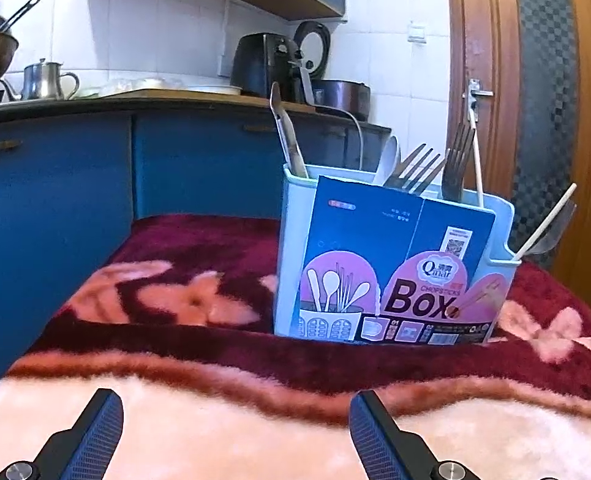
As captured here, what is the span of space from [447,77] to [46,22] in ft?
4.747

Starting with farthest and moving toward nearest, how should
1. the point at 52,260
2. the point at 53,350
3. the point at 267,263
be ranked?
the point at 52,260 > the point at 267,263 > the point at 53,350

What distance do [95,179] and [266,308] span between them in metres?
0.406

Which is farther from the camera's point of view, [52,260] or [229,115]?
[229,115]

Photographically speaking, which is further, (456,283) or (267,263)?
(267,263)

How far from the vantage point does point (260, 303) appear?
31.5cm

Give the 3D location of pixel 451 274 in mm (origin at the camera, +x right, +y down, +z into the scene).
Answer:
(106, 20, 241)

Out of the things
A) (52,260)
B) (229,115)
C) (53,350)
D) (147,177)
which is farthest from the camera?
(229,115)

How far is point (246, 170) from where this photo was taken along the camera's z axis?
0.872 metres

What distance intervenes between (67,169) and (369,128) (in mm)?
1180

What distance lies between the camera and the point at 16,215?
1.423 feet

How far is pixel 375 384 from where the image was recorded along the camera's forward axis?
209 mm

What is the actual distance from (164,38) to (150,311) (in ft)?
3.872

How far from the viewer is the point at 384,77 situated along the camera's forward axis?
5.057 feet

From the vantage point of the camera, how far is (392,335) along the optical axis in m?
0.261

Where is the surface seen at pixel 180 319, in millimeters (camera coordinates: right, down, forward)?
(-93, 64, 293)

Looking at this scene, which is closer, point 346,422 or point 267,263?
point 346,422

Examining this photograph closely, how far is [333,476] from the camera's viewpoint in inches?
5.74

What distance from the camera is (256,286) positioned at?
337mm

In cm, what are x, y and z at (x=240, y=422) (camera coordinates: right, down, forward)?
(-2.6, 9.1, 17.3)

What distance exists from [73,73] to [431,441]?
3.837 feet

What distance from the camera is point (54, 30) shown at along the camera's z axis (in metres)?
0.793

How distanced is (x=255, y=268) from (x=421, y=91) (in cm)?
141.2
